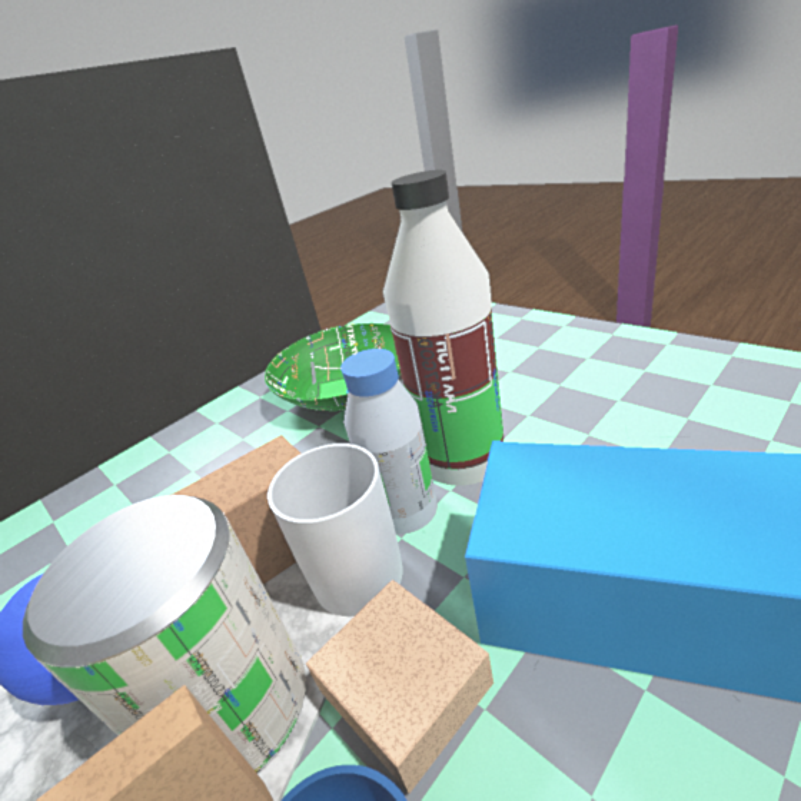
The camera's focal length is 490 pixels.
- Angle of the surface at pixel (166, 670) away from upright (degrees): 0 degrees
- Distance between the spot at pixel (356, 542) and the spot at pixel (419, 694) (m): 0.070 m
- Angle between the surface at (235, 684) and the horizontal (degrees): 90 degrees
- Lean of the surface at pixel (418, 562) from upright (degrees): 90 degrees
